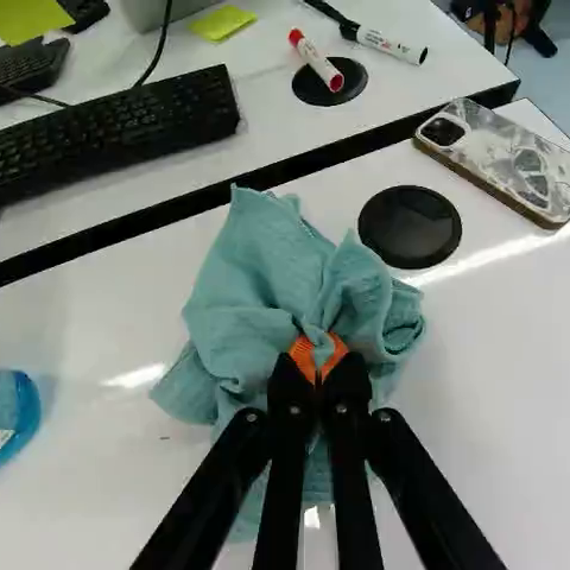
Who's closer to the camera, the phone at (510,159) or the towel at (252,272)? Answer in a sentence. In the depth comparison of the phone at (510,159) and the towel at (252,272), the closer one is the towel.
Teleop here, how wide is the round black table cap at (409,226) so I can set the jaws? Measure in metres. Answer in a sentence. The round black table cap at (409,226) is roughly 0.089 m across.
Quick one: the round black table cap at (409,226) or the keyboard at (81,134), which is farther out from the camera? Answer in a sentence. From the camera's viewpoint, the farther of the keyboard at (81,134) and the round black table cap at (409,226) is the keyboard.
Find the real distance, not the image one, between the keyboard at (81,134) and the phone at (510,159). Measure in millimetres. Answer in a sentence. distance from the keyboard at (81,134) to the phone at (510,159) is roughly 437 mm
